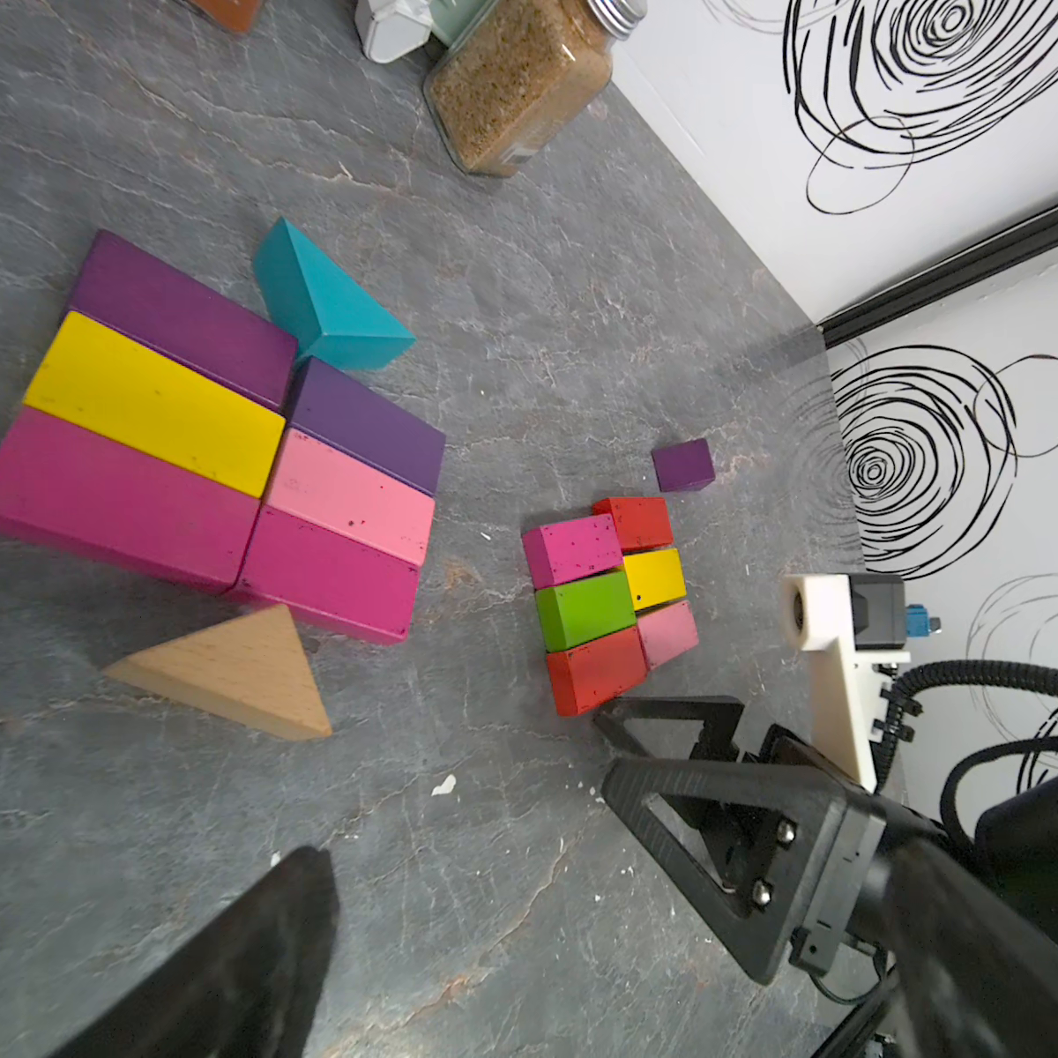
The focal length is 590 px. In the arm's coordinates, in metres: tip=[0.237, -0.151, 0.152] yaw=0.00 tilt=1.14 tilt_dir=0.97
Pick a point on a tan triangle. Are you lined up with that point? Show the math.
Tan triangle: pixel (234, 670)
Spot straight below the gripper: (240, 834)
Gap right in the picture ≈ -0.021 m
Gap up in the picture ≈ 0.041 m
Picture right, in the arm's axes = (cos(yaw), sin(yaw)) = (cos(0.00), sin(0.00)) = (1.000, 0.000)
Picture up, in the arm's axes = (-sin(yaw), cos(yaw)) = (0.000, 1.000)
Move = gap right × picture right + gap up × picture up = -0.021 × (1.000, 0.000) + 0.041 × (0.000, 1.000) = (-0.021, 0.041) m
New position = tip + move = (0.237, -0.151) + (-0.021, 0.041) = (0.216, -0.110) m
Length of the move = √((-0.021)² + 0.041²) = 0.046 m
Lined up (within 0.02 m)? 0.046 ≥ 0.02, so no
